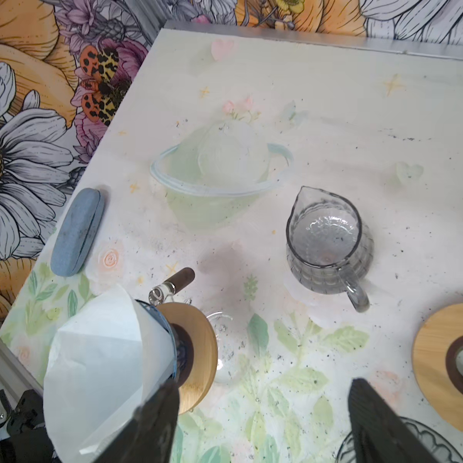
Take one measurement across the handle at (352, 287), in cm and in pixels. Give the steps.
Physical span ≈ 4.9 cm
Endpoints: (341, 267), (365, 310)
Apparent span = √((365 - 341)² + (310 - 267)²) = 49 px
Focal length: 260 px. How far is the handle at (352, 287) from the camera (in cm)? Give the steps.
Distance = focal length · physical span / apparent span = 260 · 4.9 / 49 = 26.0 cm
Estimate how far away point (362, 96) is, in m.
0.395
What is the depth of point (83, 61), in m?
0.540
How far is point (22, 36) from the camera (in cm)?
45.2
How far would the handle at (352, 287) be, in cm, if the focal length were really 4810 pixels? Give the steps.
Distance = focal length · physical span / apparent span = 4810 · 4.9 / 49 = 481.0 cm
